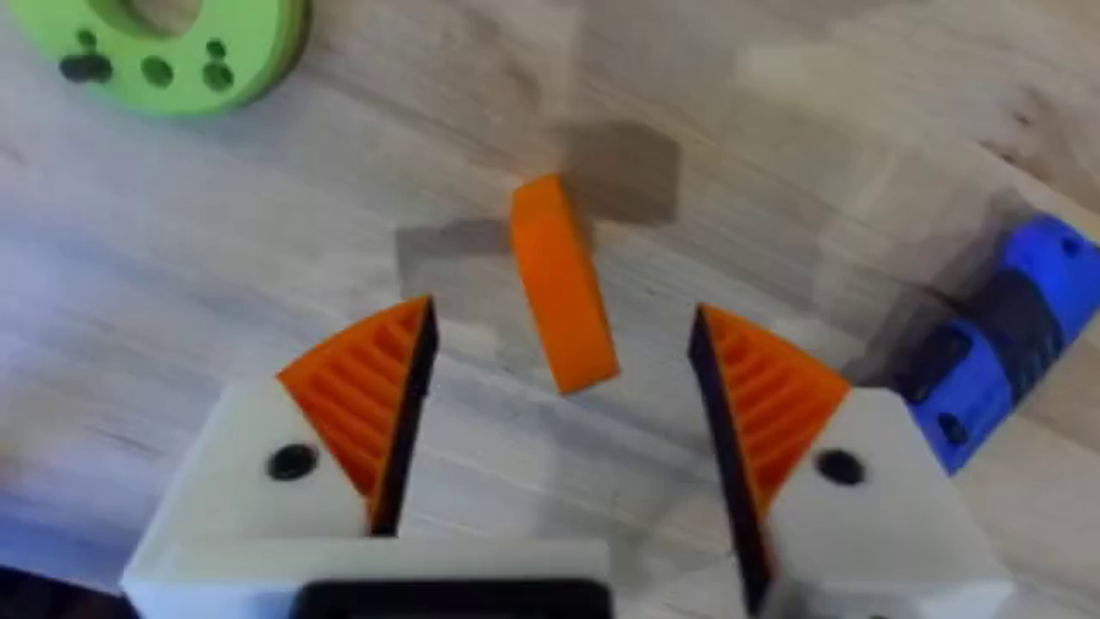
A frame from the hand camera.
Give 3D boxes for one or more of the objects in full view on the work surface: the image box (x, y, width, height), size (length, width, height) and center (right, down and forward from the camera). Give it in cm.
orange plastic block: [510, 175, 109, 219], [4.4, 2.2, 8.8], [0.3, -1.7, 21.6] cm

